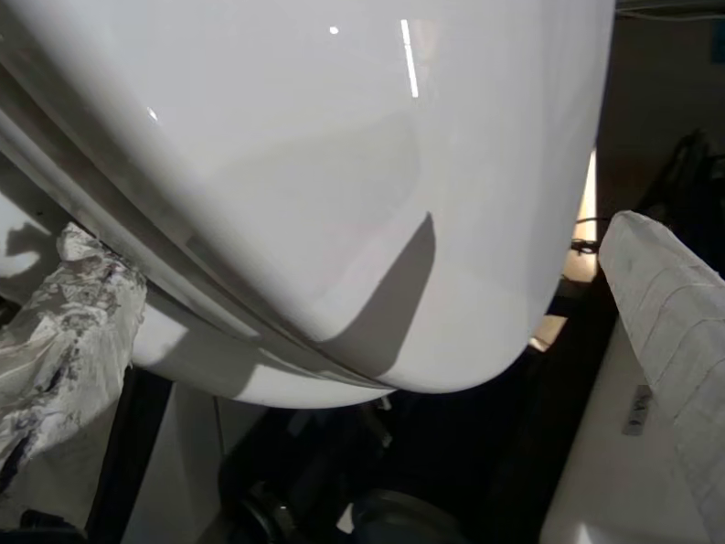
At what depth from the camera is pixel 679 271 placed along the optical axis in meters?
0.107

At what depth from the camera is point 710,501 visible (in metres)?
0.091

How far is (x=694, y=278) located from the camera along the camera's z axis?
105mm

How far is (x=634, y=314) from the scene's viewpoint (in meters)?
0.119

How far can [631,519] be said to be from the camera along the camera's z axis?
0.321 m

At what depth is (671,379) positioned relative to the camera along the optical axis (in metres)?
0.104

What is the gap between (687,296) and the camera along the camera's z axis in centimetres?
10.3
